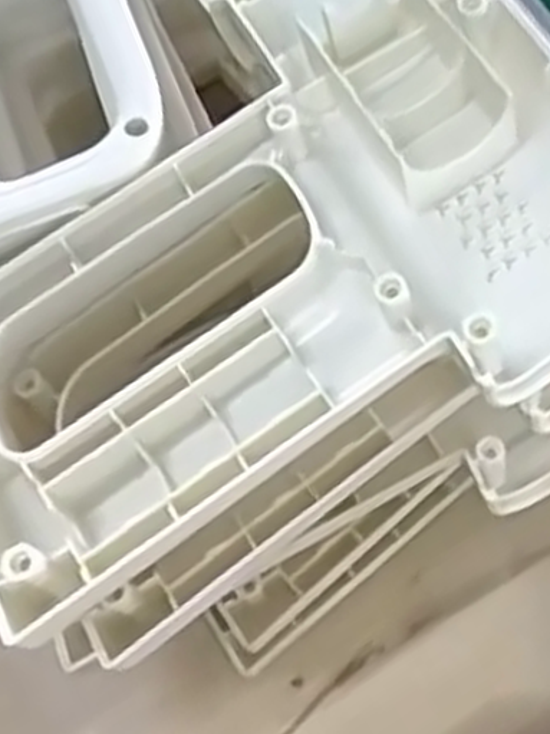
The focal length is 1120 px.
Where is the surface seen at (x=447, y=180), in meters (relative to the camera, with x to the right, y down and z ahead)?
(0.046, -0.050, 0.294)

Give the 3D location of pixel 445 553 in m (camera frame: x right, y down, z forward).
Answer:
(0.058, 0.063, 0.384)

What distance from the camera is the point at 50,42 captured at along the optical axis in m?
0.39

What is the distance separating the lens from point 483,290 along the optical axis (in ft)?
0.94

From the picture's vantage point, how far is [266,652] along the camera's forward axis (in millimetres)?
353

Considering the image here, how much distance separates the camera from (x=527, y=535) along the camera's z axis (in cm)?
38.4

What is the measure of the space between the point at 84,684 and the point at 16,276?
0.15 meters

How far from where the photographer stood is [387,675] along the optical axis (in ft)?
1.22

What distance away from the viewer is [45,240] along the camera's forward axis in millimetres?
290

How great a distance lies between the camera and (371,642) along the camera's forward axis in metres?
0.38

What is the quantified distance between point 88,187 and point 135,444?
67 mm

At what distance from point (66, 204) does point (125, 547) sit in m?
0.09

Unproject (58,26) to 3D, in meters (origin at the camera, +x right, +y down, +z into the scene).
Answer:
(-0.075, -0.118, 0.383)

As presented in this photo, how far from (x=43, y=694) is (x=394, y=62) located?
226 mm

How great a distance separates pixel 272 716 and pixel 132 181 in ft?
0.59

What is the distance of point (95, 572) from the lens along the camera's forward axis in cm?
26.0

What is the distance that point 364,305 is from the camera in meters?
0.28
